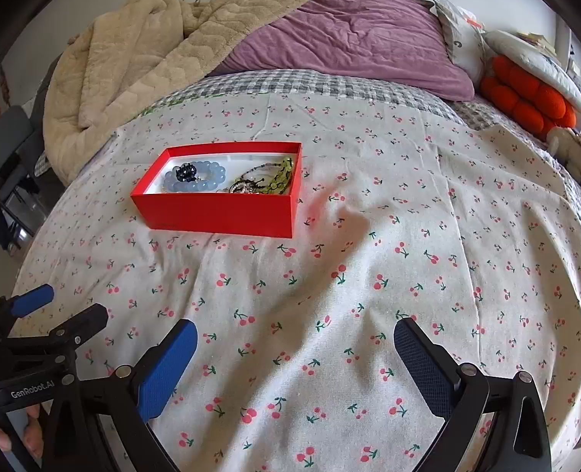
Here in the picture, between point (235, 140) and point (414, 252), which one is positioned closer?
point (414, 252)

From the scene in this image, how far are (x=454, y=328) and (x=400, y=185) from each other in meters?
0.189

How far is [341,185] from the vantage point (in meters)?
0.272

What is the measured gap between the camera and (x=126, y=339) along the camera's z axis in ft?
0.550

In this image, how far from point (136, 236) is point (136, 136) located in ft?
1.116

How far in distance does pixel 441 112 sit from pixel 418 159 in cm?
22.5

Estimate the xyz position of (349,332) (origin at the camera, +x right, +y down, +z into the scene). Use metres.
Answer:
(0.047, 0.077, 0.174)

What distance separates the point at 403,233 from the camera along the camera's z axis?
8.55 inches

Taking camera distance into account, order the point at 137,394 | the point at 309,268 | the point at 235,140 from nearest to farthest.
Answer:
the point at 137,394
the point at 309,268
the point at 235,140

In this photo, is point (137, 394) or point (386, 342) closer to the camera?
point (137, 394)

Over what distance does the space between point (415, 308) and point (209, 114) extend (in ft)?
1.505

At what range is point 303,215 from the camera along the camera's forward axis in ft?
0.857

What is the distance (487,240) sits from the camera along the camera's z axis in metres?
0.218

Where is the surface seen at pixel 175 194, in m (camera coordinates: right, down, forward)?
(-0.110, -0.041, 0.205)

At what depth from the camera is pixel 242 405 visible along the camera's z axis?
0.424 ft

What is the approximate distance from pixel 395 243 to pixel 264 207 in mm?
128

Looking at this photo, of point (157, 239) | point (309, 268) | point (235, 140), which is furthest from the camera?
point (235, 140)

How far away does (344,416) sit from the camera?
128 mm

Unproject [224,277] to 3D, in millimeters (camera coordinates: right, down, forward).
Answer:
(-62, 38, 213)

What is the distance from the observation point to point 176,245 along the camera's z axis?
0.765 ft

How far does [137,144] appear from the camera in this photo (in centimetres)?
40.0

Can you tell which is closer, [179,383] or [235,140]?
[179,383]

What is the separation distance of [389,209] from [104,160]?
1.964ft
